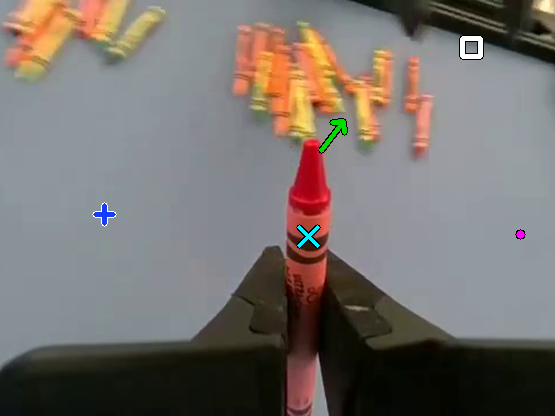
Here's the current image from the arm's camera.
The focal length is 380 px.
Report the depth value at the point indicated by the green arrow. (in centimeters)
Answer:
approximately 37.8 cm
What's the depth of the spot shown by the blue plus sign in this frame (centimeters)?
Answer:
approximately 27.3 cm
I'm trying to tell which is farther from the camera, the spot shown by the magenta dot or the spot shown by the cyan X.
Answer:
the spot shown by the magenta dot
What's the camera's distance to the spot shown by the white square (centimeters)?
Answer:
approximately 49.5 cm
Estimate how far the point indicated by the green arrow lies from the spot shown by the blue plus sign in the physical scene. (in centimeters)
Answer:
approximately 23.9 cm
